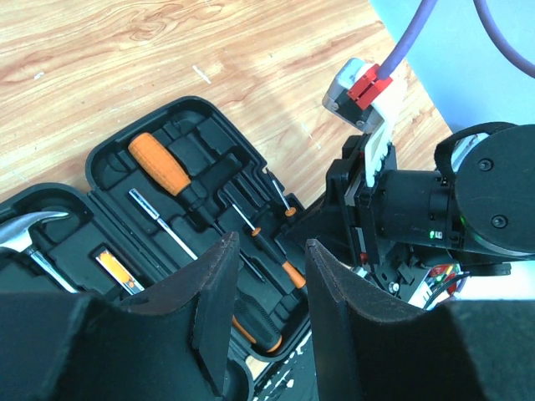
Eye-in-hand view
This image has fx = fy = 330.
Find the left/right offset of the hammer relative to the tips of the gripper. Report lengths in mm. No need to be exact. Just the number. Count left as positive.
+190
What advance is still needed to bring the fingertips level with the hammer? Report lengths in mm. No need to be exact. Just the number.
47
If the hand keeps moving straight where it points, how far until the fingertips are level with the case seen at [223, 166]? Report lengths in mm. No need to be exact. Just the number.
172
